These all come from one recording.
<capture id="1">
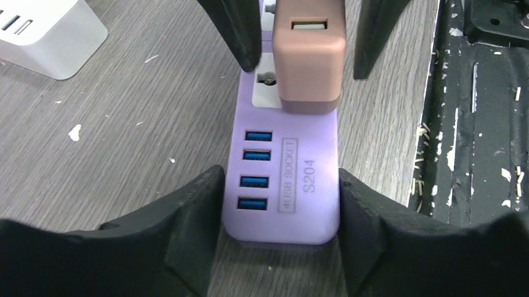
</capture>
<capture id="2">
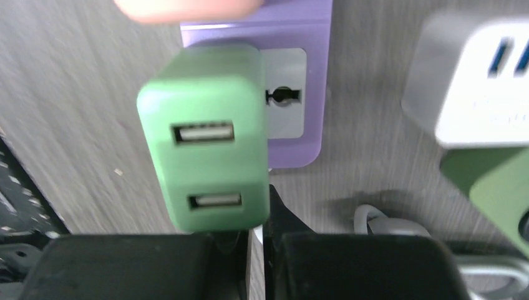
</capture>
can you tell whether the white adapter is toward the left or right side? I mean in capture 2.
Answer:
right
